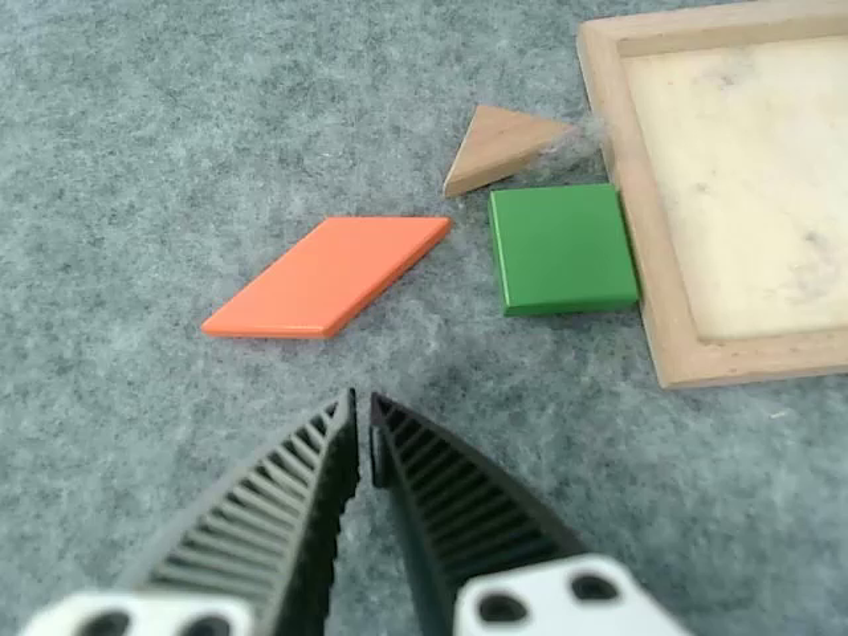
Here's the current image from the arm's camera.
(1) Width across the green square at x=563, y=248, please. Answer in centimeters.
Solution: 3.4
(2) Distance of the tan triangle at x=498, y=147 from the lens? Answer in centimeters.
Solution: 17.3
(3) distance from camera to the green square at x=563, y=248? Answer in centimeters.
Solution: 15.5
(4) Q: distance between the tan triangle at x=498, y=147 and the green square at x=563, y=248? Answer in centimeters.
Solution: 3.8
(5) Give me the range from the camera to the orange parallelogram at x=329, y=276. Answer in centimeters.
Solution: 15.8
